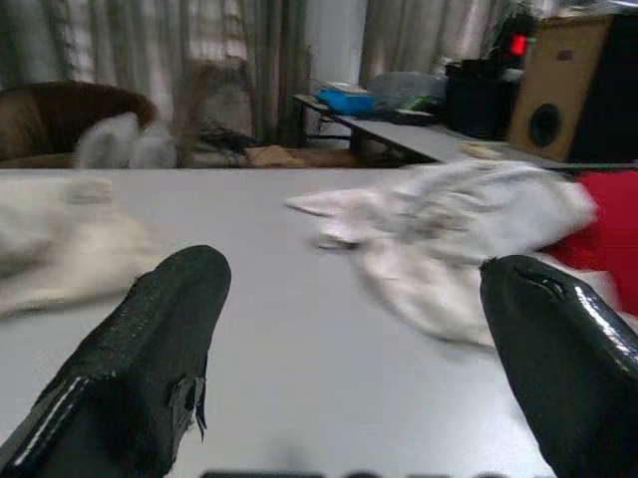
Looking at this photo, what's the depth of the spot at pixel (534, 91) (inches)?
Approximately 40.2 inches.
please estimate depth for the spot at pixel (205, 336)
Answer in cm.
8.6 centimetres from the camera.
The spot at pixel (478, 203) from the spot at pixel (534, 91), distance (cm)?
My estimate is 80.9 centimetres.
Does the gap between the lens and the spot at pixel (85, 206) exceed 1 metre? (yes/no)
no
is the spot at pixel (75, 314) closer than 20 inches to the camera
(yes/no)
yes
